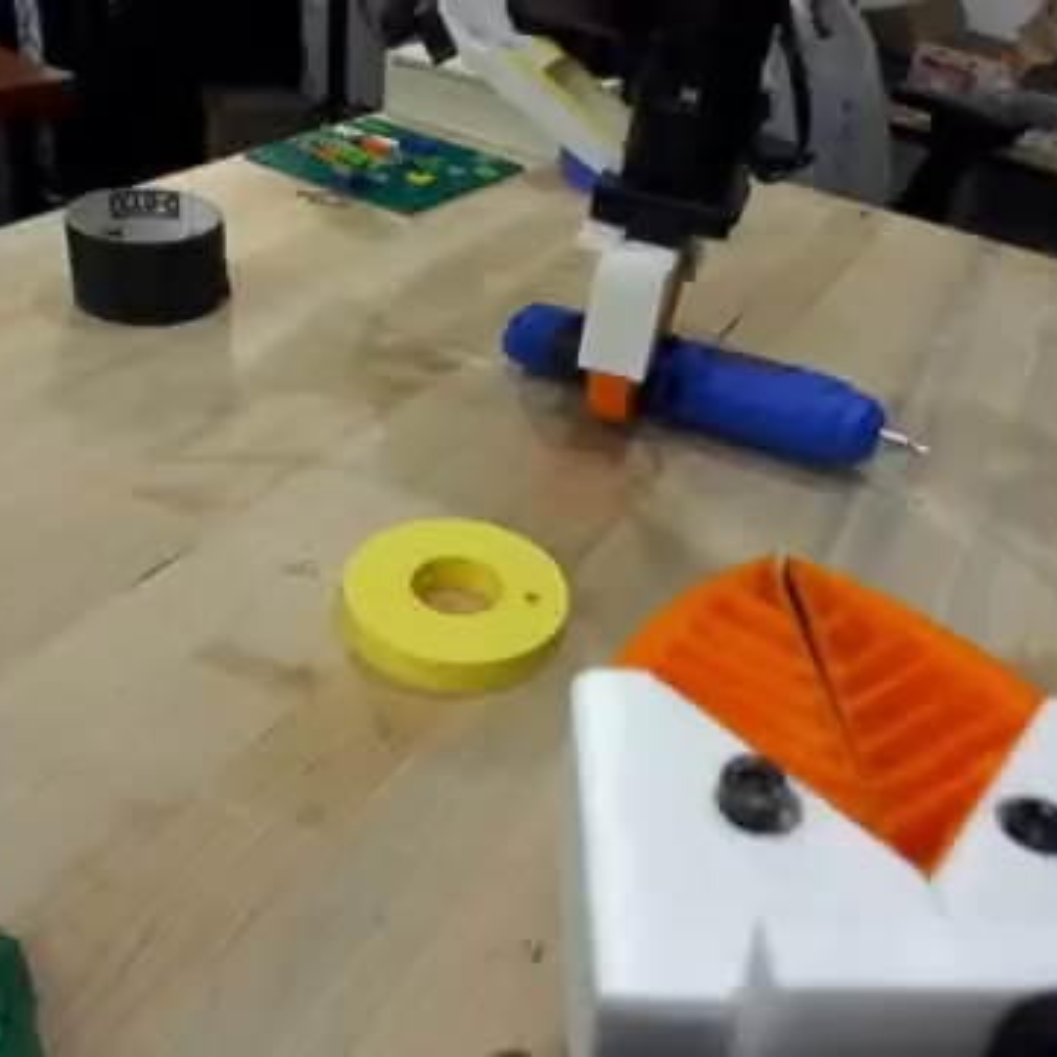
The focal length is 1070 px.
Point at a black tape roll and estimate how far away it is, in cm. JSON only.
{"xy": [151, 274], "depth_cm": 58.1}
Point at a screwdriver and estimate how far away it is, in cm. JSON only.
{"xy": [782, 409], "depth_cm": 54.1}
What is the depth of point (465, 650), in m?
0.394
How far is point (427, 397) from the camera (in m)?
0.571
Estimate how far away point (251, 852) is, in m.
0.331
